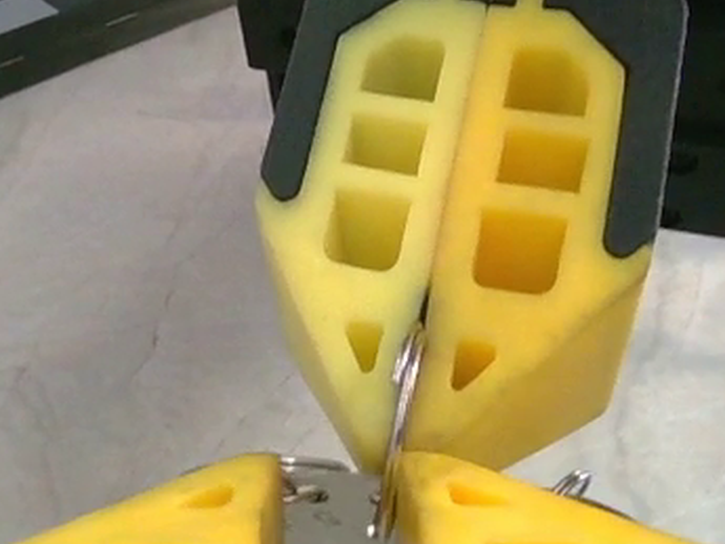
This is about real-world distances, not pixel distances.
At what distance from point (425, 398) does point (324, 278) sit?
0.019 metres

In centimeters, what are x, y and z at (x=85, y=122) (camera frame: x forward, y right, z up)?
(46.3, -16.0, 8.6)

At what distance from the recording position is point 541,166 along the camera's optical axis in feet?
0.354

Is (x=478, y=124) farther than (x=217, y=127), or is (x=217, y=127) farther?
(x=217, y=127)

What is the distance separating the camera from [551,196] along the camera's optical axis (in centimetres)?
10.3

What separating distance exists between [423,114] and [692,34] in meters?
0.055

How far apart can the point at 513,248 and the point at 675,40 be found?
35 millimetres

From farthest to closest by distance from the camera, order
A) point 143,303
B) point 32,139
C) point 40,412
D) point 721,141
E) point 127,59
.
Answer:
point 127,59 > point 32,139 > point 143,303 > point 40,412 > point 721,141

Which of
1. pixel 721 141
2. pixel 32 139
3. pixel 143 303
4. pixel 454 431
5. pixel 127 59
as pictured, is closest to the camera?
pixel 454 431

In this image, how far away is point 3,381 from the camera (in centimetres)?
33.3

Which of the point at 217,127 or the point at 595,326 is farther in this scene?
the point at 217,127

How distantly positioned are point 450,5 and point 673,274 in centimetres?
30.2

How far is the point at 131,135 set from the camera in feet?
1.495

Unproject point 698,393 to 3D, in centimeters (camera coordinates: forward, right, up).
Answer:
(33.6, 13.3, -4.7)

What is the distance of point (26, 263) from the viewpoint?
381 millimetres

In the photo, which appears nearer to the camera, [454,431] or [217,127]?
[454,431]

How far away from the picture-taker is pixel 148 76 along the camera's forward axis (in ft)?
1.637

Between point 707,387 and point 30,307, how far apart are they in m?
0.286

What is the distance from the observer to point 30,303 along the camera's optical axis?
0.362 m

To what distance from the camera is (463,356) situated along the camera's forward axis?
0.330 ft

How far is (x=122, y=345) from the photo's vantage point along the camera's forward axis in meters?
0.347

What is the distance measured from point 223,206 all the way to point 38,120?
0.139 metres

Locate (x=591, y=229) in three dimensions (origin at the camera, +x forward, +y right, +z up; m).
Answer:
(0.101, 0.028, 0.005)
